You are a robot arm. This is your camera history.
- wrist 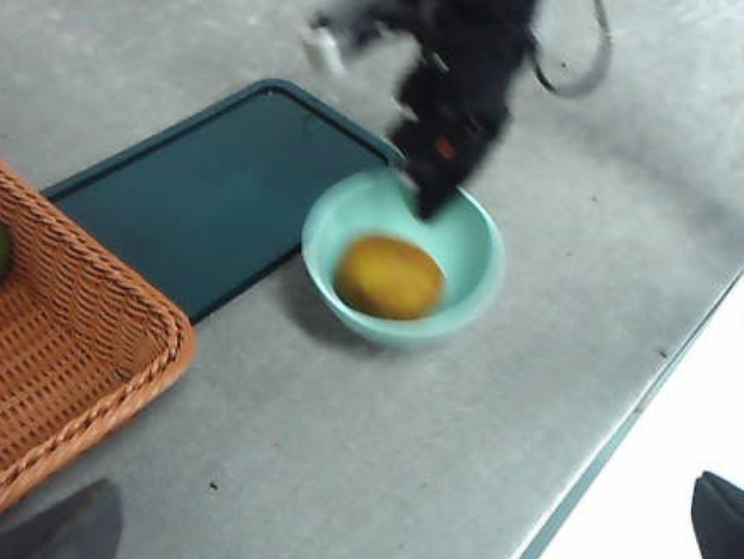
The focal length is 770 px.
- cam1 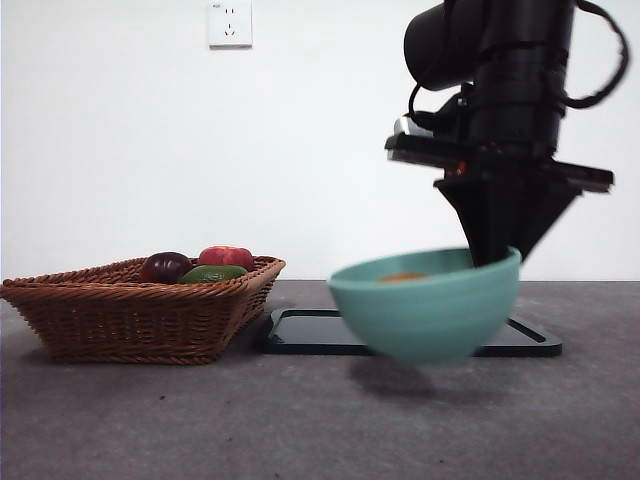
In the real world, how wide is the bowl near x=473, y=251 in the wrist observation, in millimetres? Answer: 127
